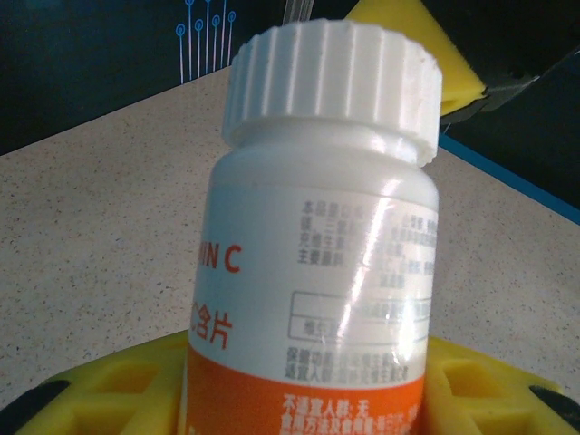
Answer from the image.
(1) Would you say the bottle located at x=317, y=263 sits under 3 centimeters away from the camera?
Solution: no
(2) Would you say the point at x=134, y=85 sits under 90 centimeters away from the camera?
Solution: yes
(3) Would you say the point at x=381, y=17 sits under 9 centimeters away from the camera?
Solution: no
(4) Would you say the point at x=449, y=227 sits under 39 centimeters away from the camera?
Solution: no
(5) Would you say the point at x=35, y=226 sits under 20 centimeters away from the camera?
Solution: no
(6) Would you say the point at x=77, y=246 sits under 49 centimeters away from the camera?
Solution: yes
